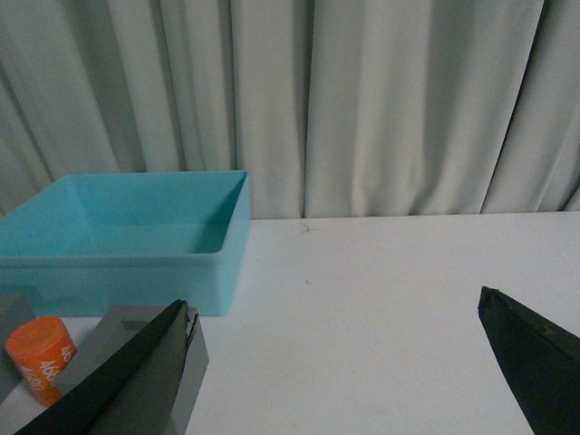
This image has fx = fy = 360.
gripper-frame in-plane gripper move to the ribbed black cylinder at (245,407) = not in this picture
